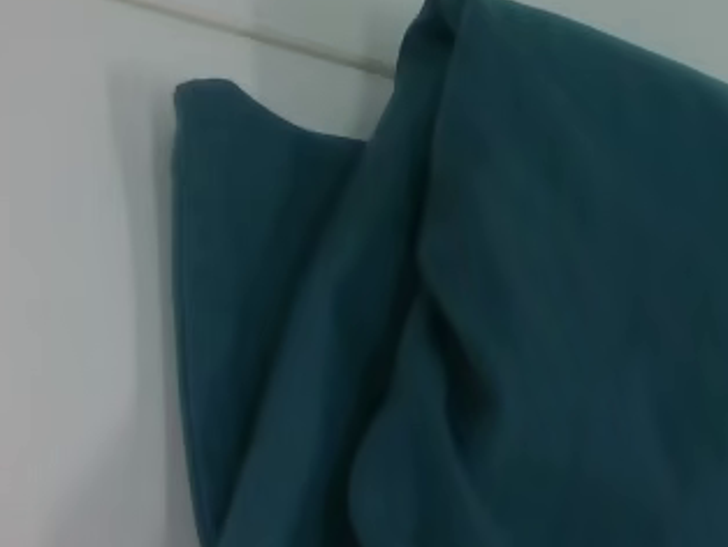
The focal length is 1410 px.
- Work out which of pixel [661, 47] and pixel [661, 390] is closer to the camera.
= pixel [661, 390]
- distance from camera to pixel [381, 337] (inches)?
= 10.7
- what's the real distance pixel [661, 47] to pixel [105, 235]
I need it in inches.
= 7.1
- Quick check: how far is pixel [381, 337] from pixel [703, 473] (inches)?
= 3.0
